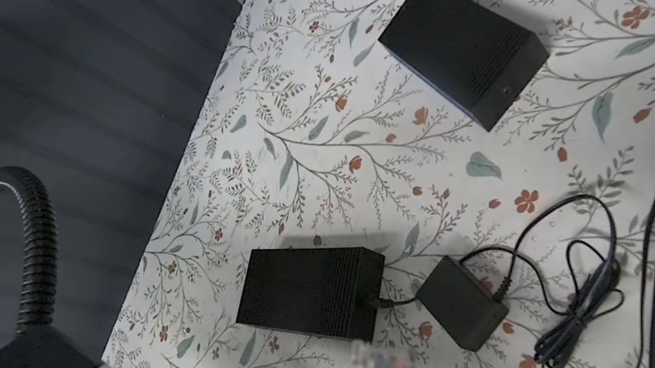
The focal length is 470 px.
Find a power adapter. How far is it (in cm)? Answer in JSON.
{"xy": [450, 295], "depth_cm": 30.5}
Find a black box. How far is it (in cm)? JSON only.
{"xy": [474, 53], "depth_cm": 35.1}
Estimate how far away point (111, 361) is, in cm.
60.6
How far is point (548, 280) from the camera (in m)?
0.296
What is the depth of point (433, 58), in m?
0.376
